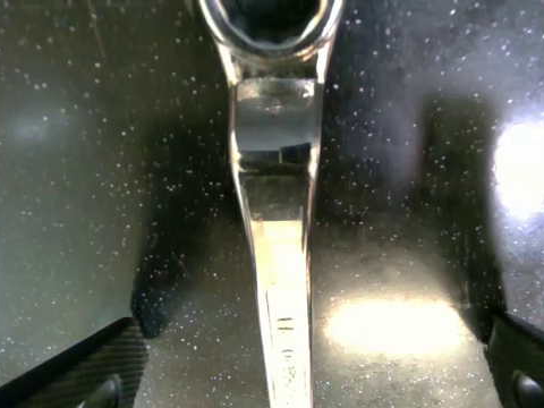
1. Compute the x-y correction (gripper frame, no approach) needed to point the gripper at the wrench at column 274, row 180.
Left: 0.3 in, up: 1.8 in
2. Give the depth of the wrench at column 274, row 180 relative to the camera.
Approximately 3.0 in
